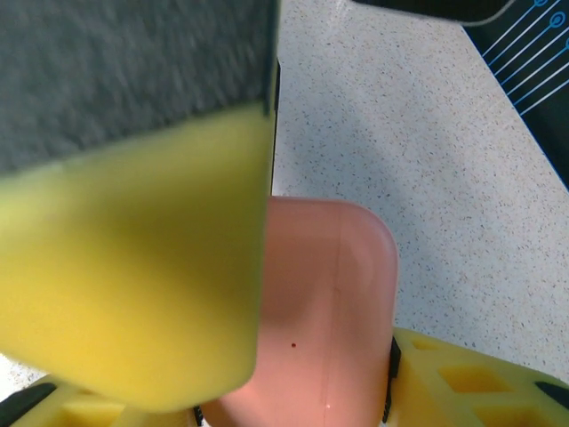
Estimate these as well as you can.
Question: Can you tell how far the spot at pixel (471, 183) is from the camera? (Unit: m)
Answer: approximately 0.415 metres

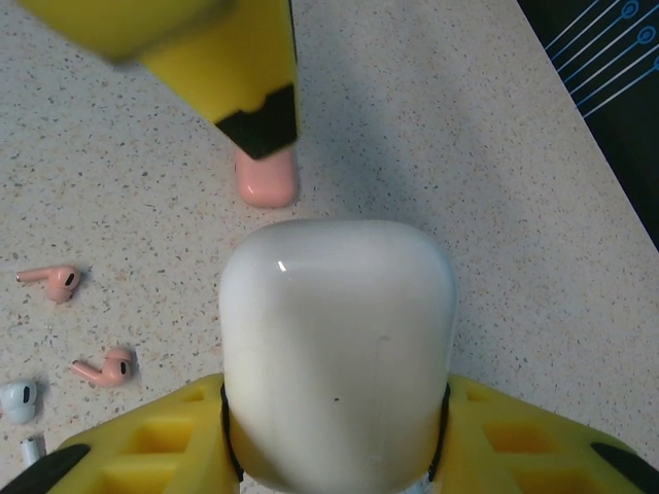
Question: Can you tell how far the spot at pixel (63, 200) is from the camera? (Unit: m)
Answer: approximately 0.259 metres

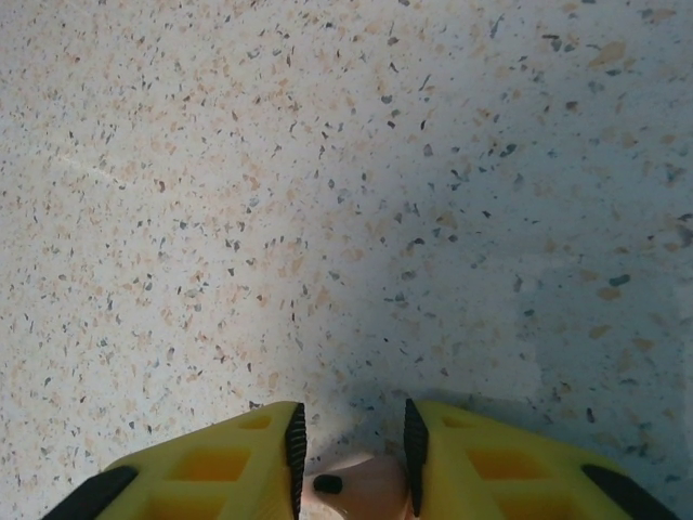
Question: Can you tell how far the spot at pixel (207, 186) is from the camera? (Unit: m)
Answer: approximately 0.134 metres

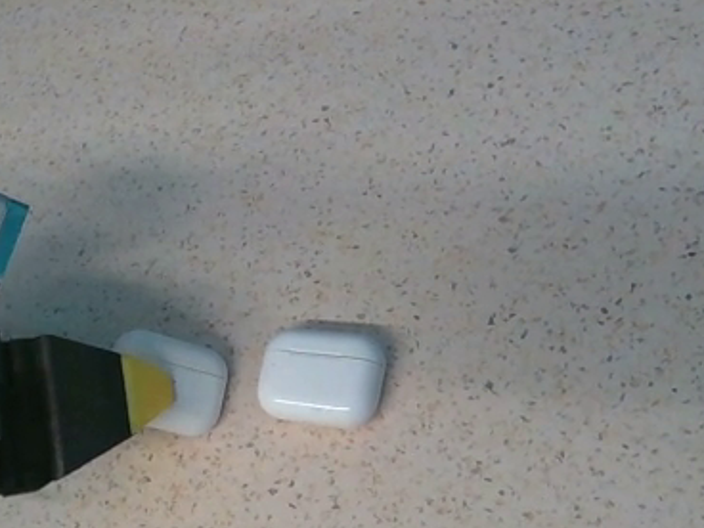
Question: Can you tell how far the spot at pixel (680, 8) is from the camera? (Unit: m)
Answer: approximately 0.399 metres

